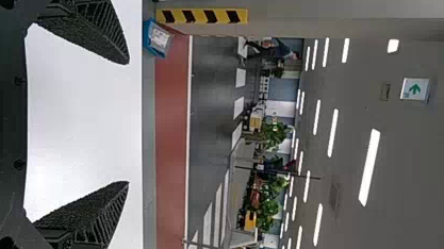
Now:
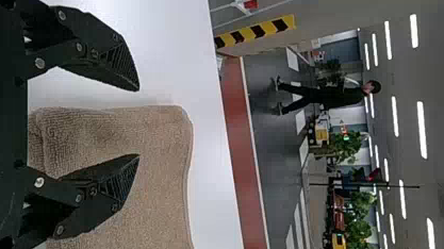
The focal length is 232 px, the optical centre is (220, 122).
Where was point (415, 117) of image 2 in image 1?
[330, 121]
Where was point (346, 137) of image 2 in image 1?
[275, 128]
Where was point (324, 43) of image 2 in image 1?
[275, 36]
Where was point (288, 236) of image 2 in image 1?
[206, 212]
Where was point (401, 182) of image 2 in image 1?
[309, 173]
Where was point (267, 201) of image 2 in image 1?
[193, 180]
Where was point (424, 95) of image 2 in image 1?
[340, 104]
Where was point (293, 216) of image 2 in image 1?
[215, 194]
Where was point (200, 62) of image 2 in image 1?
[119, 75]
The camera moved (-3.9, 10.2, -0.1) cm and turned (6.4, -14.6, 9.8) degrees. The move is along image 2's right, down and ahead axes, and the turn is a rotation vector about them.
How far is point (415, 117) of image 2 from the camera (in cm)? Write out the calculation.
Match in image 1: (330, 121)
Lens distortion: small
Without the rotation = (330, 121) rotated by (-6.4, 14.6, -9.8) degrees = (415, 121)
Disparity in y = 121 - 117 = 4 px, too small to triangulate
Depth: about 540.6 cm
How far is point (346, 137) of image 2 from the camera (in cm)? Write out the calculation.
Match in image 1: (275, 128)
Lens distortion: small
Without the rotation = (275, 128) rotated by (-6.4, 14.6, -9.8) degrees = (346, 140)
Disparity in y = 140 - 137 = 3 px, too small to triangulate
Depth: about 851.5 cm
